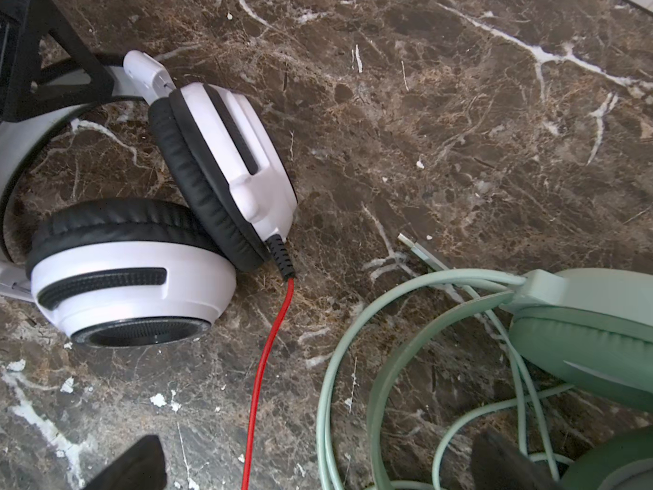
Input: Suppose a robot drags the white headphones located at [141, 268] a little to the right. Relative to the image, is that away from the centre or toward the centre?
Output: toward the centre
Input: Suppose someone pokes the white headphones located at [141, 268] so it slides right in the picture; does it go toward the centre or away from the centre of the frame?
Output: toward the centre
